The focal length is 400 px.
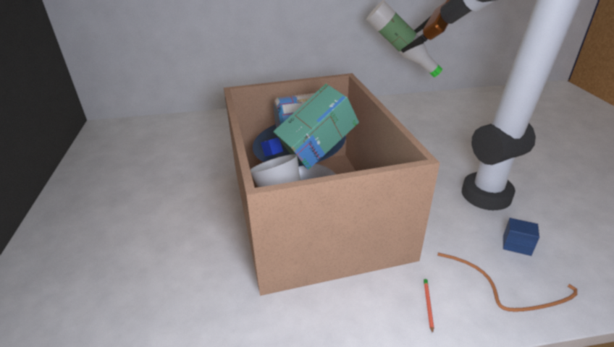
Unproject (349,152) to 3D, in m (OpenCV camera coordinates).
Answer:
(0.108, -0.052, 1.010)

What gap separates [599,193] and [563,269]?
0.966ft

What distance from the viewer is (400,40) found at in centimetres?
97.8

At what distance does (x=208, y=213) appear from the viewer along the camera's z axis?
86.4 centimetres

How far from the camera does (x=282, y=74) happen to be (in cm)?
126.1

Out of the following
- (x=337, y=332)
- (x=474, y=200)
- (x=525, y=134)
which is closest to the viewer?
(x=337, y=332)

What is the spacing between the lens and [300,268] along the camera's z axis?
0.670 m

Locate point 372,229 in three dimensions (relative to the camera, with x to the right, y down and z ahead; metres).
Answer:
(0.109, 0.093, 0.661)

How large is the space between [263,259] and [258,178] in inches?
5.27

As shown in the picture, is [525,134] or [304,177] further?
[304,177]

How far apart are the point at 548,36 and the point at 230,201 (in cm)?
68.2

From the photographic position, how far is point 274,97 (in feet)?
2.973

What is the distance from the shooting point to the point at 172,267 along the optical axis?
2.423 feet

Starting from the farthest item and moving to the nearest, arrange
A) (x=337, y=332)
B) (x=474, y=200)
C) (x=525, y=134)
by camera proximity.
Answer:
1. (x=474, y=200)
2. (x=525, y=134)
3. (x=337, y=332)

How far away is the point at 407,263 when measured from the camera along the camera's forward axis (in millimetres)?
736

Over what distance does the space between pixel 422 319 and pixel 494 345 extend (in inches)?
4.24

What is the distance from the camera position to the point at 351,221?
638 millimetres

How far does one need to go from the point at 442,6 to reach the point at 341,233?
0.569 meters

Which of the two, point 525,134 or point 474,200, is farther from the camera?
point 474,200

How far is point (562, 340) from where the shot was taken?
606 millimetres

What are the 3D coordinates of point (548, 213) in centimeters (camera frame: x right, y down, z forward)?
(51.3, 8.5, 84.4)

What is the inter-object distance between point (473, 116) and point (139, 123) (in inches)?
40.26
